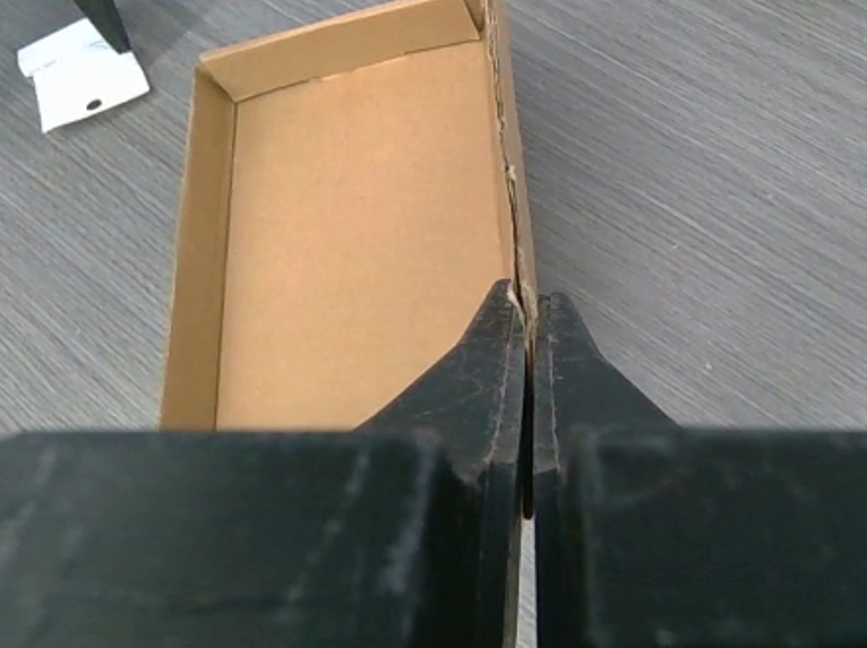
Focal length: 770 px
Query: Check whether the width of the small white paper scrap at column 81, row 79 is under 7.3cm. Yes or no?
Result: yes
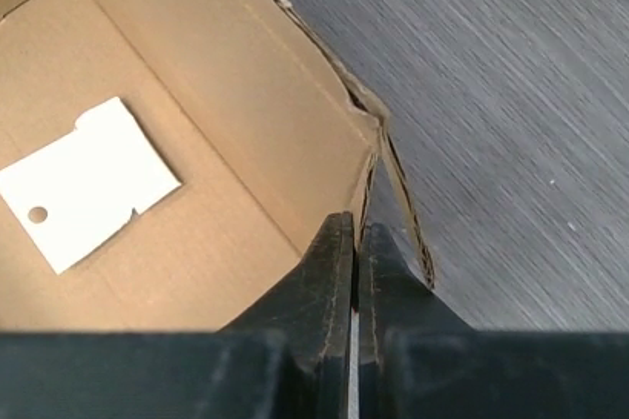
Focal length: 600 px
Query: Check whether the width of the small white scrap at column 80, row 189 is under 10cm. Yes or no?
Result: yes
